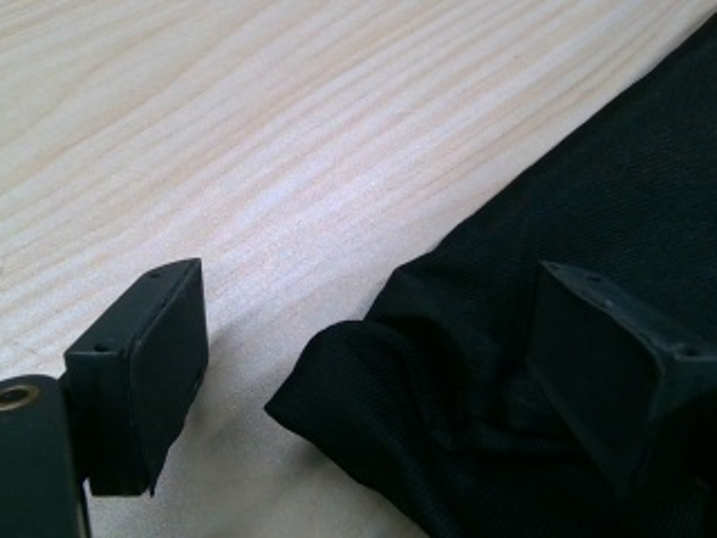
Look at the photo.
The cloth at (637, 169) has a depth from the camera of 122 mm.
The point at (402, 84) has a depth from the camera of 150 mm.
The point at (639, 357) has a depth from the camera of 67 mm.
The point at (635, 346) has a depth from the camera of 68 mm.
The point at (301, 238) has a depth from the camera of 119 mm.
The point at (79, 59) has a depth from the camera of 147 mm.
